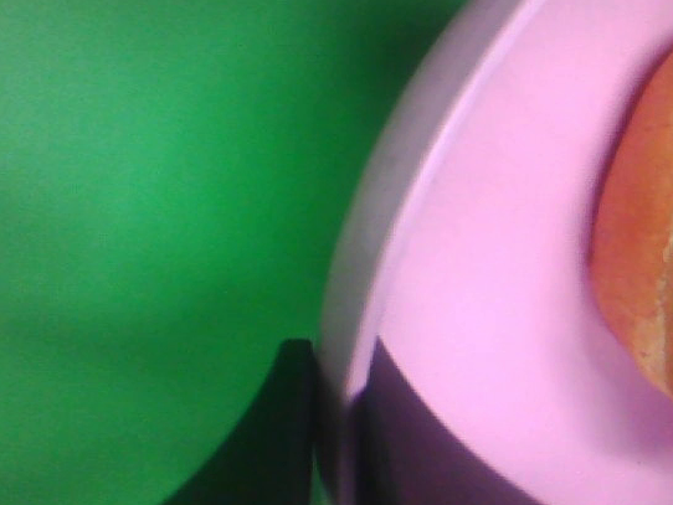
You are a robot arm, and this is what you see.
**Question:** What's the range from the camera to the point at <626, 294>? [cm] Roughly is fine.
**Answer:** about 15cm

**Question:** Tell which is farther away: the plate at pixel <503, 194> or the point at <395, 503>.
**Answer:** the plate at pixel <503, 194>

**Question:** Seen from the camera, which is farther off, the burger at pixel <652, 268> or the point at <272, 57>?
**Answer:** the point at <272, 57>

